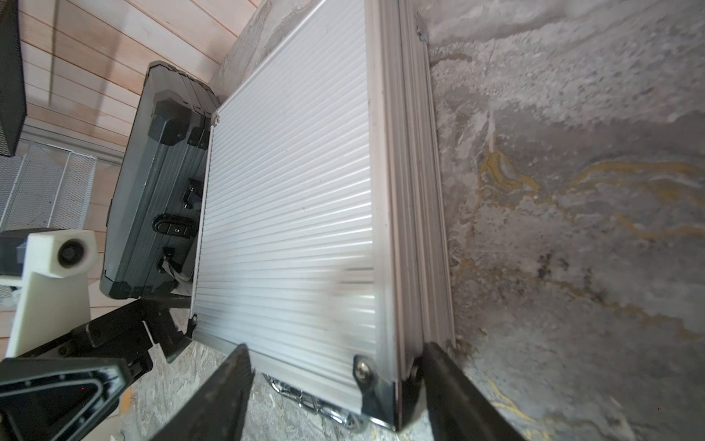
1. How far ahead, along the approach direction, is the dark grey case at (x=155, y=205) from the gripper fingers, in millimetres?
Roughly 248 millimetres.
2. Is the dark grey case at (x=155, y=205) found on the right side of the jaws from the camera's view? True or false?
False.
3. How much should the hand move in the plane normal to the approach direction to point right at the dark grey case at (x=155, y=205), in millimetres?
Left 257 millimetres, down 51 millimetres.
